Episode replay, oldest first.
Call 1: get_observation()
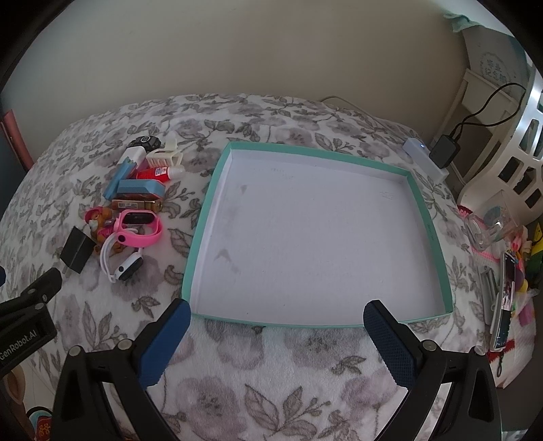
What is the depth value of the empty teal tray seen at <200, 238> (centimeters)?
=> roughly 20.1cm
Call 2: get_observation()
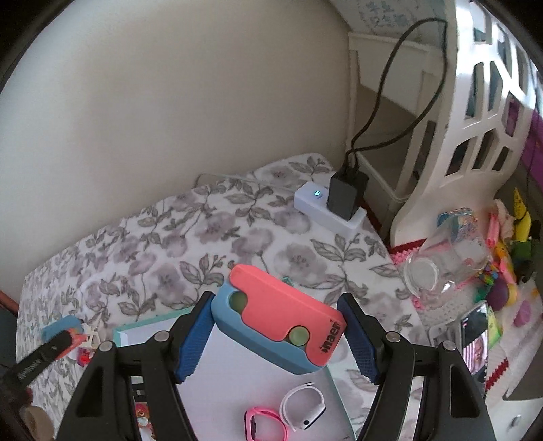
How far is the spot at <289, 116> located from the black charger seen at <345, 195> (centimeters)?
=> roughly 25.0cm
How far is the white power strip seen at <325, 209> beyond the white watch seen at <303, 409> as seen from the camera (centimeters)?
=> roughly 12.5cm
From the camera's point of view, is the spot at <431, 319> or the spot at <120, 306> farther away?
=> the spot at <120, 306>
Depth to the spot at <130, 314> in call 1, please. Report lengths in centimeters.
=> roughly 17.5cm
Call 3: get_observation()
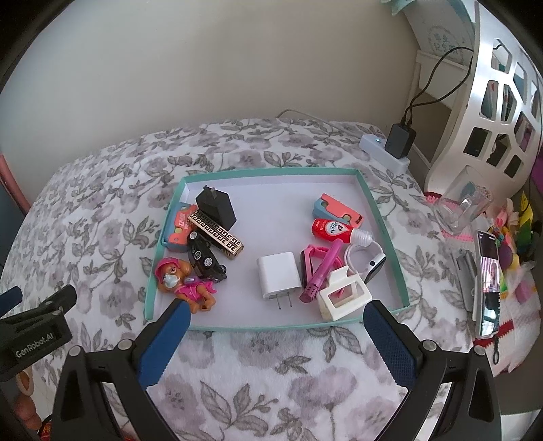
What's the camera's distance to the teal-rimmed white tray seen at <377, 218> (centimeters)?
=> roughly 26.6cm
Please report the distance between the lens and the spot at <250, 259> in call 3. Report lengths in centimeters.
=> roughly 25.4cm
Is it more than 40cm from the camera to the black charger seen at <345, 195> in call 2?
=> no
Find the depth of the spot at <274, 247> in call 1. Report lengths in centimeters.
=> roughly 22.6cm
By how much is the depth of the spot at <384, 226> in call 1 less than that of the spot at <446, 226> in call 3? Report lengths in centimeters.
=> 4.2cm
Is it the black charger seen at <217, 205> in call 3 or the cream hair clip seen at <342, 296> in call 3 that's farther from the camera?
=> the black charger
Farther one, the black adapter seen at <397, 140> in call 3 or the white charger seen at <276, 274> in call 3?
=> the black adapter
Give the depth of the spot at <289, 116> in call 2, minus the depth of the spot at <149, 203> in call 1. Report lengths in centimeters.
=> 16.5cm
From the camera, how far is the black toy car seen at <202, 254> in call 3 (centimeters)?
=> roughly 22.2cm
